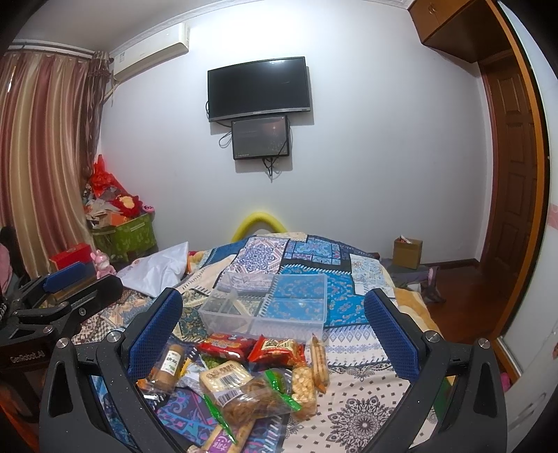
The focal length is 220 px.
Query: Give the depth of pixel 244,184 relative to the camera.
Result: 156.0 centimeters
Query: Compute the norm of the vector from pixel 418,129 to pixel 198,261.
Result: 173.5 centimeters
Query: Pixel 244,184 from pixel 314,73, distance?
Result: 100.3 centimeters
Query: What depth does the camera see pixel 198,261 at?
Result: 95.7 centimeters
